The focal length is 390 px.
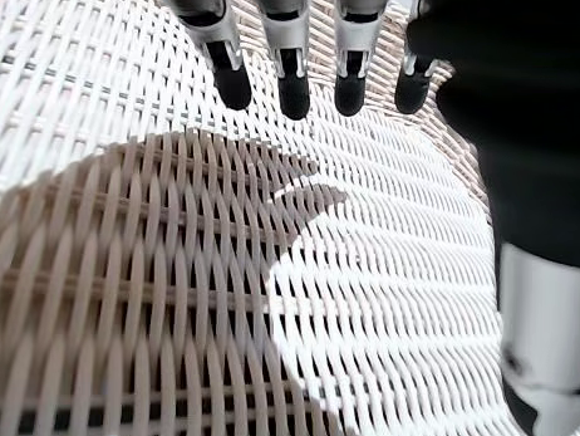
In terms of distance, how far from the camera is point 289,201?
168 millimetres

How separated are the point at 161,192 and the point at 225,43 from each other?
0.171 feet

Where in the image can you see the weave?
(78,307)

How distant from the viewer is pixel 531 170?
0.168 ft

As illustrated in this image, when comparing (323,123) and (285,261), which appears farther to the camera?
(323,123)

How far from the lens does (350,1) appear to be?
0.107m

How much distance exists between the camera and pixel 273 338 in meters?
0.121

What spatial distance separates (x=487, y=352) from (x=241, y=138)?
0.148 metres

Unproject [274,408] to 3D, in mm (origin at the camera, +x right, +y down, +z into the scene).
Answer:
(-4, 52, 107)

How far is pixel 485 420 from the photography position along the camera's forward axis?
14.9 cm

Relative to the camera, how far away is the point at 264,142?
7.30 inches

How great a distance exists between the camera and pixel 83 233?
0.109m

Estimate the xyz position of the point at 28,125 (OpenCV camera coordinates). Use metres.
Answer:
(-0.079, -0.028, 0.121)

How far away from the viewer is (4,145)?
0.368 feet

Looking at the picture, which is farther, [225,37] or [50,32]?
[50,32]

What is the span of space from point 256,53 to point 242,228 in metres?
0.146

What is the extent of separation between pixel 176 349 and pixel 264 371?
26 mm

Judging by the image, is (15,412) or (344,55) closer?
(15,412)
